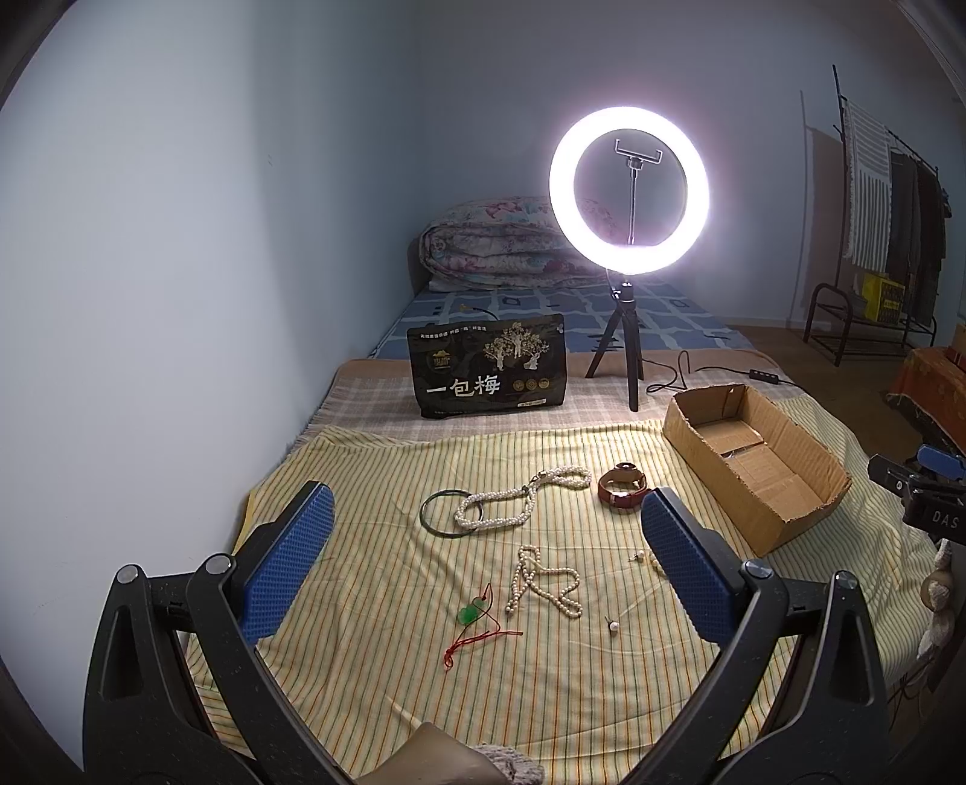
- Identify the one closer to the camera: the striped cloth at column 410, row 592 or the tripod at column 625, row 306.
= striped cloth
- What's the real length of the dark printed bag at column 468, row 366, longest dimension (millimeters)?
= 235
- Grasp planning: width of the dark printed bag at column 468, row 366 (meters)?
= 0.141
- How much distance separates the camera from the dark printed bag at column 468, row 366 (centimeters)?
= 55.9
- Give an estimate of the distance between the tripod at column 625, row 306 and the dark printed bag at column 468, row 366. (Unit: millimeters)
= 269
